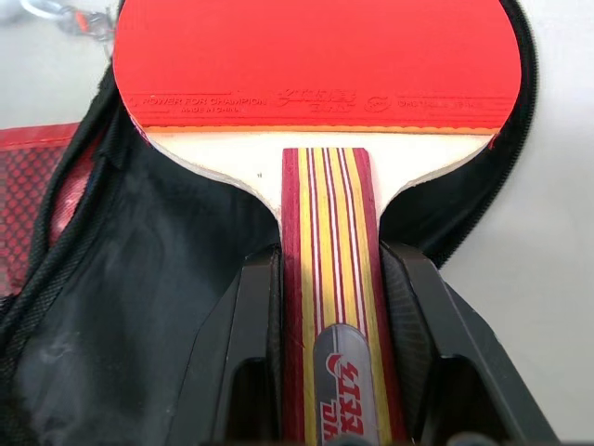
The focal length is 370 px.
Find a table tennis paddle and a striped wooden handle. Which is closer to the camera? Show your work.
Table tennis paddle: pixel (256, 93), depth: about 11.9 cm
Striped wooden handle: pixel (341, 386), depth: about 7.0 cm
Depths: 7.0 < 11.9
Closer: striped wooden handle
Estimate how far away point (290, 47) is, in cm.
12.3
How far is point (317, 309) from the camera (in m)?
0.08
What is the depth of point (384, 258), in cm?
8.6
